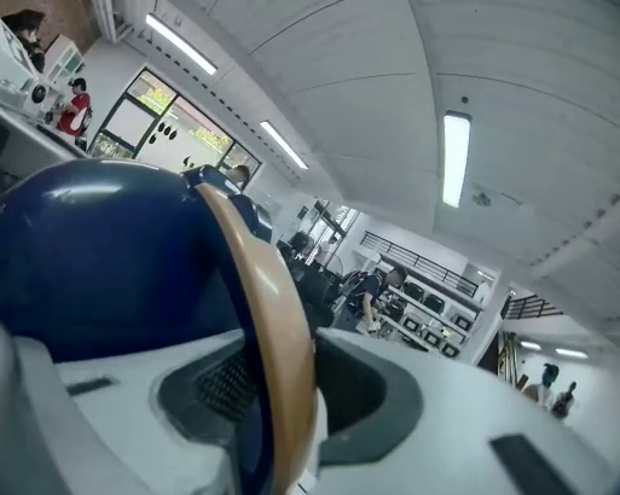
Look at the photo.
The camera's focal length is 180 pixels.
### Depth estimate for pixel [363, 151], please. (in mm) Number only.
2378

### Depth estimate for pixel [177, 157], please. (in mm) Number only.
2999

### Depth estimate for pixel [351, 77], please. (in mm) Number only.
1346

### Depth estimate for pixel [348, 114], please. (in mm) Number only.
1847

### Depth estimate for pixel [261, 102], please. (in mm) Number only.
2295

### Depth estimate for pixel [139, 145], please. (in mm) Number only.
2386

